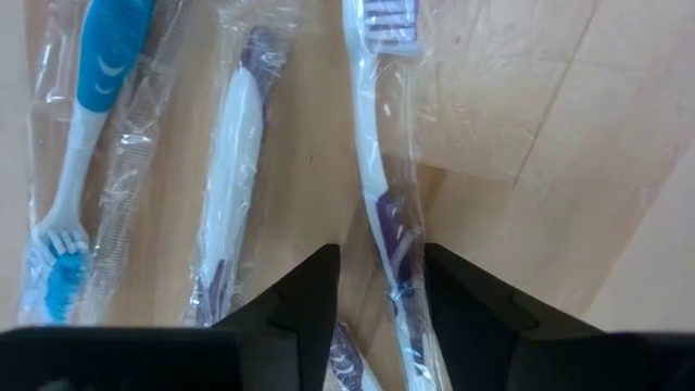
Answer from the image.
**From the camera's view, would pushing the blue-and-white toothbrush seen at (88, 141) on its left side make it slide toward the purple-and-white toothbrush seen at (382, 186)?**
yes

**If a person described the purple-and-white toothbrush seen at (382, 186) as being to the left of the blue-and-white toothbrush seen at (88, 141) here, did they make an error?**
yes

